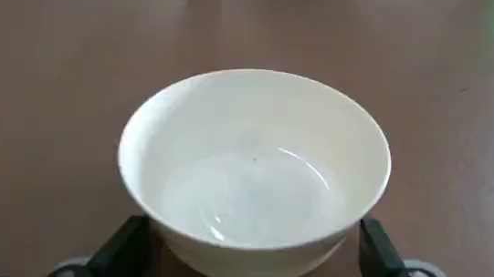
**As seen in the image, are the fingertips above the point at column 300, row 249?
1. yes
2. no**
1

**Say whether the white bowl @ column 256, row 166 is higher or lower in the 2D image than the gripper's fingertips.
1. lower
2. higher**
2

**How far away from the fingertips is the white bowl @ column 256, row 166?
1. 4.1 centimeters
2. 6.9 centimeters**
1

